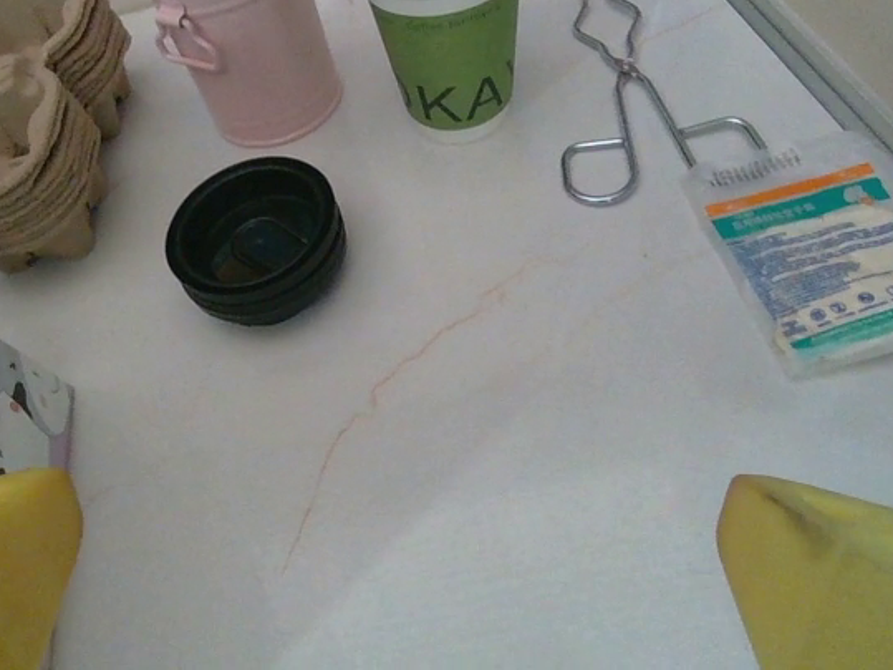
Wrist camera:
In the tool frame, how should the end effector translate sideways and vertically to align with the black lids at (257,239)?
2.9 in to the left / 2.6 in down
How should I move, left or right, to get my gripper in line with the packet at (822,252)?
right
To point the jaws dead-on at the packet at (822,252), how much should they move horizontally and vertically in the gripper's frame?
7.7 in to the right / 2.1 in down
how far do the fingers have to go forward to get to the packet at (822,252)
8.0 in
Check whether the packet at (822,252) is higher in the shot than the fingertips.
yes
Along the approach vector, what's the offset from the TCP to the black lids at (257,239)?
9.6 in
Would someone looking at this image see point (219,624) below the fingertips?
yes
